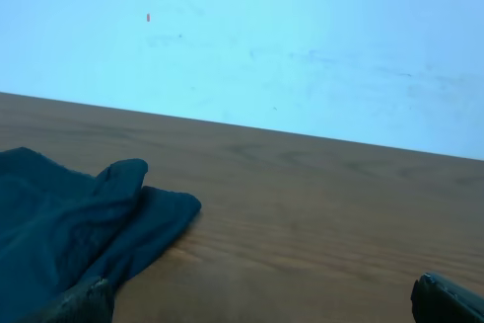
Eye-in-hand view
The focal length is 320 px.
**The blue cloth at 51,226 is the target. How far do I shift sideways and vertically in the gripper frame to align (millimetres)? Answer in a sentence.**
Shift 163 mm to the left and 69 mm down.

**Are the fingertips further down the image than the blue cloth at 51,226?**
Yes.

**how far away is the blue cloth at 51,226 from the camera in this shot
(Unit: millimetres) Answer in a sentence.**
It's about 245 mm away.

